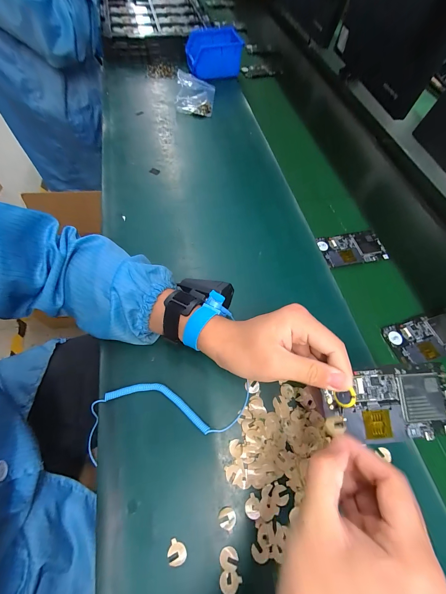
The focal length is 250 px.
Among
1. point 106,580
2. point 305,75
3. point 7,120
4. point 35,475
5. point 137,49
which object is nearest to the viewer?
point 106,580

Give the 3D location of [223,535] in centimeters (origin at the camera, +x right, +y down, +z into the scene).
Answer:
(0.0, 23.9, 24.7)

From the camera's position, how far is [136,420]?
11.42 inches

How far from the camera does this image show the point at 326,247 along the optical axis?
17.29 inches

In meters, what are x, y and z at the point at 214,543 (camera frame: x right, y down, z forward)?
(-0.008, 0.244, 0.244)

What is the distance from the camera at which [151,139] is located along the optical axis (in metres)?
0.524

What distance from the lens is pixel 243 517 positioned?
0.253 metres

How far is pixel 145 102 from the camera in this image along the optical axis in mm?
598

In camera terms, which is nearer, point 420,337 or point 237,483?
point 237,483

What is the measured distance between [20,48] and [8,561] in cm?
106.3

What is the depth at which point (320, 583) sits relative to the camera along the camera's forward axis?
148 mm

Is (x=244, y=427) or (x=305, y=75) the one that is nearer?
(x=244, y=427)

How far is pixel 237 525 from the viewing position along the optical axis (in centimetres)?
25.0

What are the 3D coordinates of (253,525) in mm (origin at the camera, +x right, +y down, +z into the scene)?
(31, 233, 251)

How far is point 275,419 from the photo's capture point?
295 millimetres

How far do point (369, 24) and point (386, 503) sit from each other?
3.318 ft

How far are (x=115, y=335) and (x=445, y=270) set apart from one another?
94.7cm

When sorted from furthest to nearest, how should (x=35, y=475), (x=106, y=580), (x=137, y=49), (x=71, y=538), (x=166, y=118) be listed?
(x=137, y=49)
(x=166, y=118)
(x=71, y=538)
(x=35, y=475)
(x=106, y=580)

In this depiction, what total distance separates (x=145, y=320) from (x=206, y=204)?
263 millimetres

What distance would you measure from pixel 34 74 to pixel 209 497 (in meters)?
1.078

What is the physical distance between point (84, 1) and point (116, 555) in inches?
41.43

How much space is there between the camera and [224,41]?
0.622 meters
